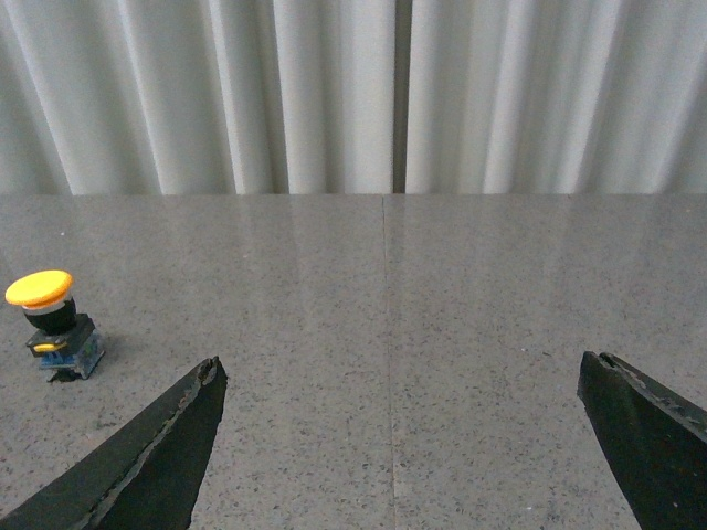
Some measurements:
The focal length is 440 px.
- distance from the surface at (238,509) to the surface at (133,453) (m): 0.196
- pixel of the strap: Not visible.
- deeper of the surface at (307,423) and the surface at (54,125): surface at (54,125)
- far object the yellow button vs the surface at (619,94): surface at (619,94)
